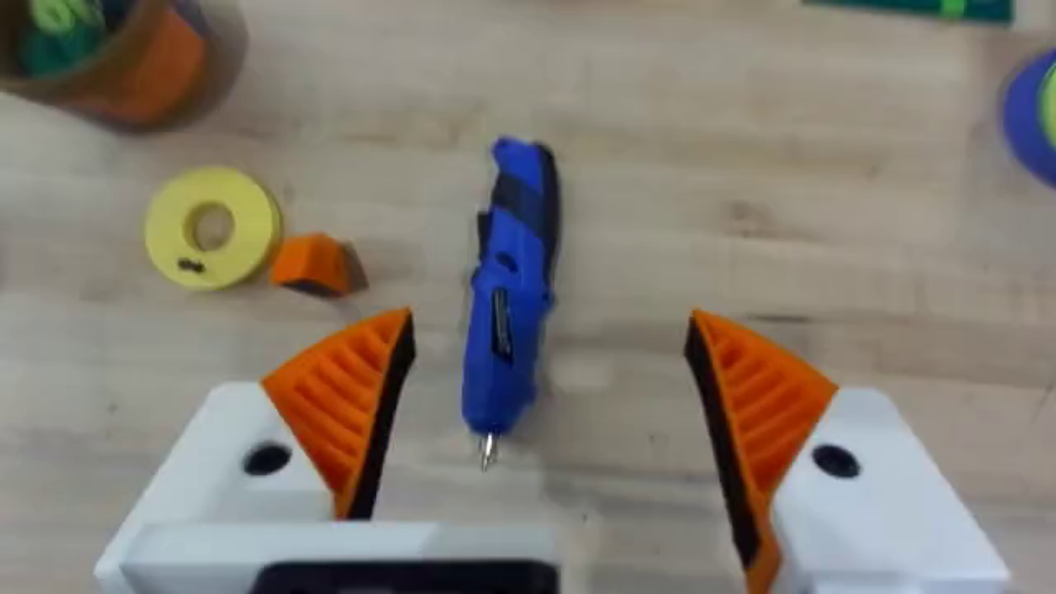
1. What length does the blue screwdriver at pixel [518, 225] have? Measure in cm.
Roughly 19.7 cm.
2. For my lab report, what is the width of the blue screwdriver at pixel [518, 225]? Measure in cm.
Probably around 4.9 cm.
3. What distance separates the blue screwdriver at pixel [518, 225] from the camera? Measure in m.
Roughly 0.401 m from the viewpoint.
